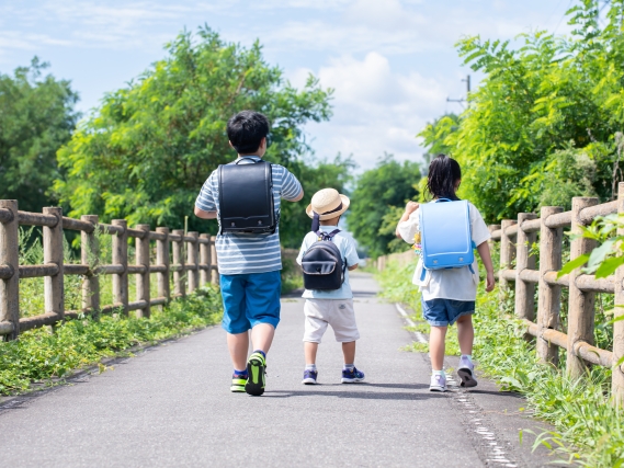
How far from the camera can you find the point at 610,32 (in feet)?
38.4

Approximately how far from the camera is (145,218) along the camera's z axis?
25537 millimetres

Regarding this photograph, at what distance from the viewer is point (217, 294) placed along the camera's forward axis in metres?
17.2

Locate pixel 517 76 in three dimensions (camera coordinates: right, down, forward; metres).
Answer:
(2.69, -2.07, 11.58)

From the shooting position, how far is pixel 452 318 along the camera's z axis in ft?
21.2

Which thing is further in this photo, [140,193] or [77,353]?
[140,193]

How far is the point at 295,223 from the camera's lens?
28841 mm

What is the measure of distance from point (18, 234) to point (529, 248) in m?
4.59

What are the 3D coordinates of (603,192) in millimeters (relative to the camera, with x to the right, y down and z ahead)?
(3698, -528, 11174)

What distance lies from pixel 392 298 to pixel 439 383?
16.4 metres

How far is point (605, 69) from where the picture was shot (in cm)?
1153

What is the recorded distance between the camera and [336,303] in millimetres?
6885

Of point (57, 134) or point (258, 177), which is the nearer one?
point (258, 177)

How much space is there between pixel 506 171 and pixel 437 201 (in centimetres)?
502

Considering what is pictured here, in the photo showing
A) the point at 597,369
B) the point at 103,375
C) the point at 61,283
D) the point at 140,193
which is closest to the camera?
the point at 597,369

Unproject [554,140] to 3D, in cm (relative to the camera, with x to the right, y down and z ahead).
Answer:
(315, -121, 1147)

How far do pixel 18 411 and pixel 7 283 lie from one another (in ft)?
8.06

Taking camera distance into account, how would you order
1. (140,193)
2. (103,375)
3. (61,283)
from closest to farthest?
1. (103,375)
2. (61,283)
3. (140,193)

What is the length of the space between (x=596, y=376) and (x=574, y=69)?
6610mm

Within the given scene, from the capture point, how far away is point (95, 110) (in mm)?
28463

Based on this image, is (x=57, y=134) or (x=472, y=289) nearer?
(x=472, y=289)

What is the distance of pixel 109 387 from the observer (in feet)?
21.5

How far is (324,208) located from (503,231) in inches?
117
